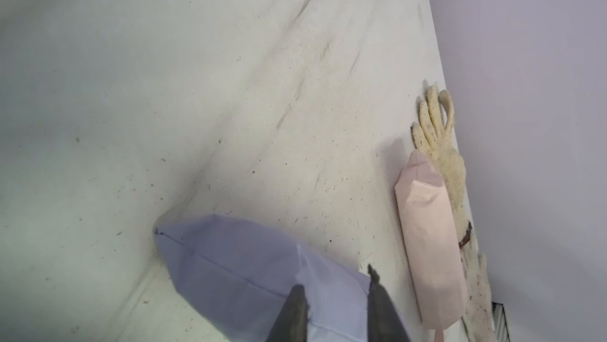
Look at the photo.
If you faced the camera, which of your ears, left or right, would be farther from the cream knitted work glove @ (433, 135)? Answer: Right
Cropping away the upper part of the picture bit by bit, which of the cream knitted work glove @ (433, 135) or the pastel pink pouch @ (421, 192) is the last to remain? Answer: The pastel pink pouch
